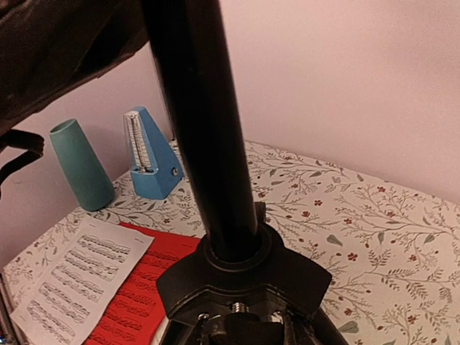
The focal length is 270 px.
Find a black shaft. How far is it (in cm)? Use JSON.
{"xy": [186, 33], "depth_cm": 5.3}
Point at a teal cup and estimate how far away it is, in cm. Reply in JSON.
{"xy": [87, 177], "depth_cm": 54.4}
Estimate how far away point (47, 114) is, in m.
0.531
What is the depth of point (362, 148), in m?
0.557
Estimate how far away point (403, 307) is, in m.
0.322
